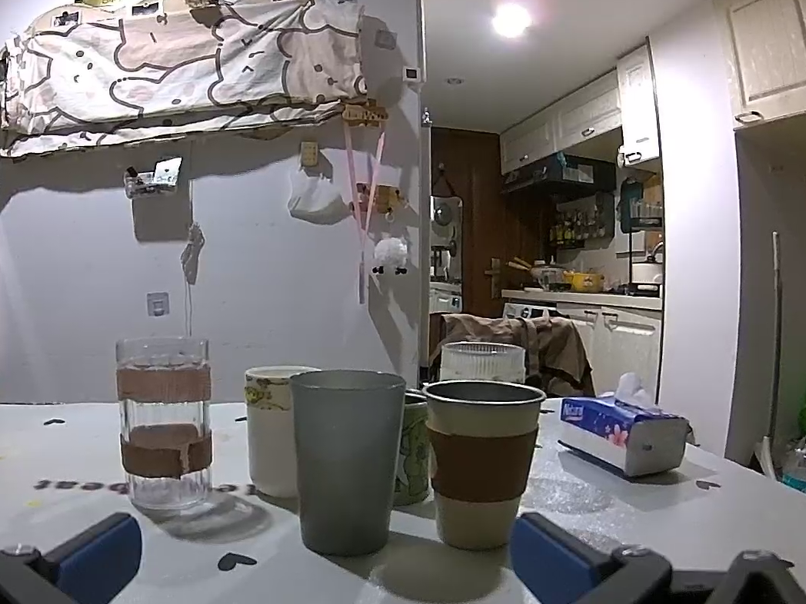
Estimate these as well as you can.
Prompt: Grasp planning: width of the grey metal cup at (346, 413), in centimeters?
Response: 6.4 cm.

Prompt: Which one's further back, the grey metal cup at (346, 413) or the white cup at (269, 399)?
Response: The white cup.

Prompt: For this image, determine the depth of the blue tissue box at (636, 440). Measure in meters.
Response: 0.491 m.

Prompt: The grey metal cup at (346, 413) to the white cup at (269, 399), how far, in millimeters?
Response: 117 mm.

